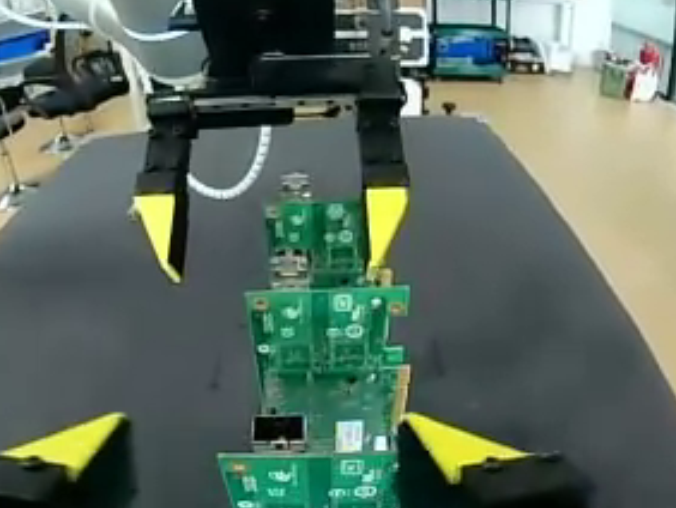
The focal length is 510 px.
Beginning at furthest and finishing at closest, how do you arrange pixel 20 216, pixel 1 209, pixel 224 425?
pixel 1 209, pixel 20 216, pixel 224 425

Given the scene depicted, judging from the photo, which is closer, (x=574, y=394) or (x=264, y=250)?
(x=574, y=394)

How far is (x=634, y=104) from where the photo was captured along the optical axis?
3356 millimetres

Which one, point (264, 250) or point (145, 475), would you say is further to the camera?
point (264, 250)

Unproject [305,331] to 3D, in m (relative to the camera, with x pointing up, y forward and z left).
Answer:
(-0.032, 0.209, 0.013)

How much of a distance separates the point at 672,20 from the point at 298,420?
4772 millimetres

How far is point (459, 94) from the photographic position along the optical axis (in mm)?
3437

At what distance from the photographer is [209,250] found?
0.50m

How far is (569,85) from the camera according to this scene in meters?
3.70

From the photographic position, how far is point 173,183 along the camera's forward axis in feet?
0.75

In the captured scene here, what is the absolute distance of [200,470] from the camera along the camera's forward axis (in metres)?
0.28

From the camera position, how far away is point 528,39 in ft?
13.12

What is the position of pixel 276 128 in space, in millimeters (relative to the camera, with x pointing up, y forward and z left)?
(197, 770, 94)

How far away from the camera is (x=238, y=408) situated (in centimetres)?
32.9

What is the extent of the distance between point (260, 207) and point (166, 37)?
0.775ft

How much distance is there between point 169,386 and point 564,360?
0.970 ft

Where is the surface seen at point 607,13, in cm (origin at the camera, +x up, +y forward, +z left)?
(227.3, 399.3, -267.0)

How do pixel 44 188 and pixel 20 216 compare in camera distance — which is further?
pixel 44 188

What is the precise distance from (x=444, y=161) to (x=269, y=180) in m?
0.23

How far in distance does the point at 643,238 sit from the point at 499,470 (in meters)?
2.18

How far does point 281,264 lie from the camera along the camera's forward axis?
204 mm

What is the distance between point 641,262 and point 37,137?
386.2cm

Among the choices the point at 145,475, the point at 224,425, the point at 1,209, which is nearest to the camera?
the point at 145,475
